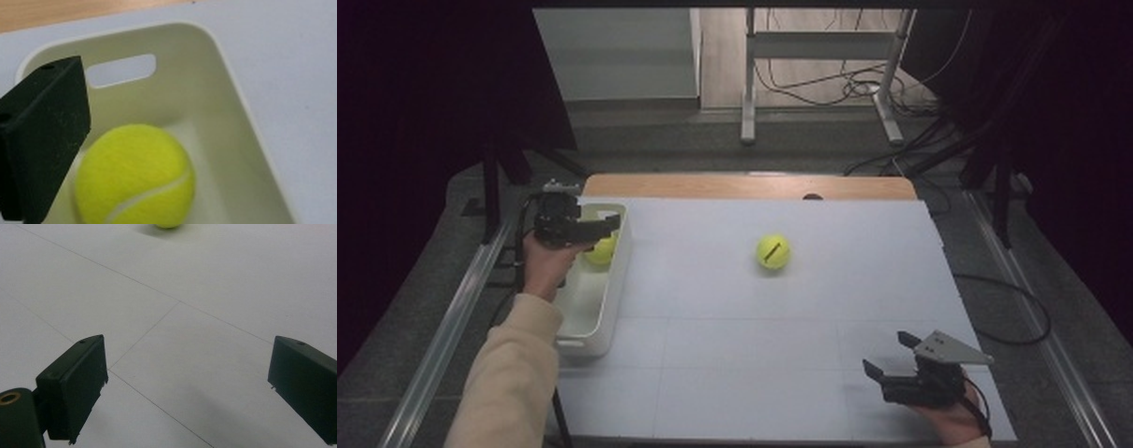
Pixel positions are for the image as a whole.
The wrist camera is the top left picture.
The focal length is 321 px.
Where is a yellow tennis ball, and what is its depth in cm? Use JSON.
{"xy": [134, 185], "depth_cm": 15.5}
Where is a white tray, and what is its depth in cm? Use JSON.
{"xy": [228, 84], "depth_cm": 15.7}
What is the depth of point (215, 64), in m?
0.165
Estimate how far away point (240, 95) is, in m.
0.149
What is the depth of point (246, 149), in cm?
15.4
